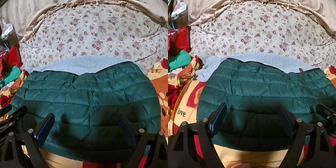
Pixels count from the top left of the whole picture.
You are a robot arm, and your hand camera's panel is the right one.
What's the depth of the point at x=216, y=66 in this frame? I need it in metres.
It's 0.430m away.
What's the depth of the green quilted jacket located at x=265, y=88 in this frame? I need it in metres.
It's 0.180m away.
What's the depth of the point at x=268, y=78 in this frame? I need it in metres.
It's 0.206m away.
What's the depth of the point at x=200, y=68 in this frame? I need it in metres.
It's 0.450m away.
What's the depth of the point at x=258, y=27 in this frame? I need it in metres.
It's 0.443m away.
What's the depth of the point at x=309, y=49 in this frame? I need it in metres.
It's 0.460m away.
